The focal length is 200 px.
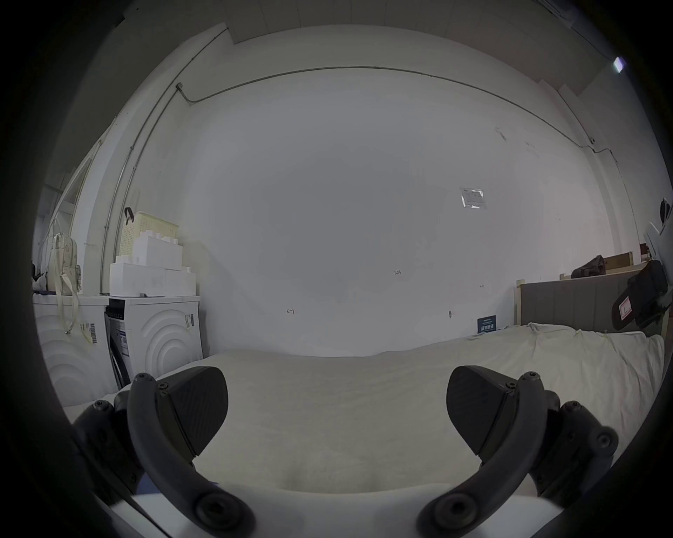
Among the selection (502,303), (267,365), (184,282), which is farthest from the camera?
(502,303)

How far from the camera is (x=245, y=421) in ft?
1.30

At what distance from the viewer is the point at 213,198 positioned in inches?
49.21

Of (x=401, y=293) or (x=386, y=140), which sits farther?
(x=386, y=140)

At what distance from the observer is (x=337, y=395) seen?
585 millimetres

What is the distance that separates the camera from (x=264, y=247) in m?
1.19

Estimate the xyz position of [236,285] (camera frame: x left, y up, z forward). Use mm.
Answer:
(647, -101, 1173)

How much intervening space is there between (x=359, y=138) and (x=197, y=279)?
5.088 feet

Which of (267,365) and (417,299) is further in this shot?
(417,299)

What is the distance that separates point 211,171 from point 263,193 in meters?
0.60

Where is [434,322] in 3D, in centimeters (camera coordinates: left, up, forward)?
(-59.5, -32.5, 110.2)

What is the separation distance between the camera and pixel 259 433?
35.7cm

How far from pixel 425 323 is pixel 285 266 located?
0.92 meters

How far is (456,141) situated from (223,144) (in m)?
1.97

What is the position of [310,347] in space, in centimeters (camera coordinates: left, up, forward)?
(15.7, -45.9, 111.1)

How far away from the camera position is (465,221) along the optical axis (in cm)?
116.6

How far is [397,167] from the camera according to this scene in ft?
4.00

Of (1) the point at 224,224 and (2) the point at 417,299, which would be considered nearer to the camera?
(2) the point at 417,299

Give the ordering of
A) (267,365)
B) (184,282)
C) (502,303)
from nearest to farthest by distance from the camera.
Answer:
(267,365) < (184,282) < (502,303)

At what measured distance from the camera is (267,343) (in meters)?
1.12

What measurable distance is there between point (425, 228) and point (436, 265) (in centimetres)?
24.8

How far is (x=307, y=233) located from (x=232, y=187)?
697 mm

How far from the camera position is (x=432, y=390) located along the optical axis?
537 millimetres
